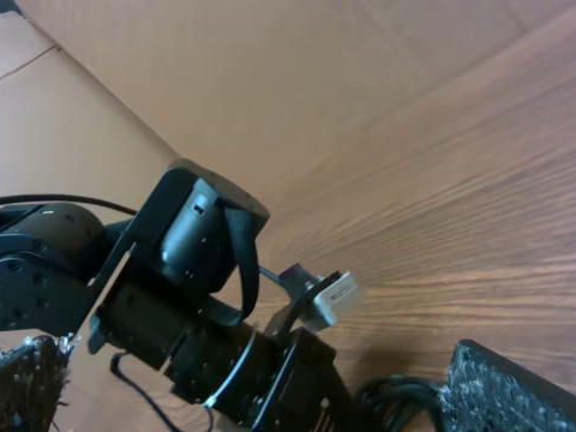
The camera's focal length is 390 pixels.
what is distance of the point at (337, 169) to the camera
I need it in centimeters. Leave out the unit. 68.6
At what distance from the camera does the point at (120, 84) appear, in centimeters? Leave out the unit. 95.6
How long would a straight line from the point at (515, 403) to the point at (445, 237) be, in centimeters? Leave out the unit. 31.4
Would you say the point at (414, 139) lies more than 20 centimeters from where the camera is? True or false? True.
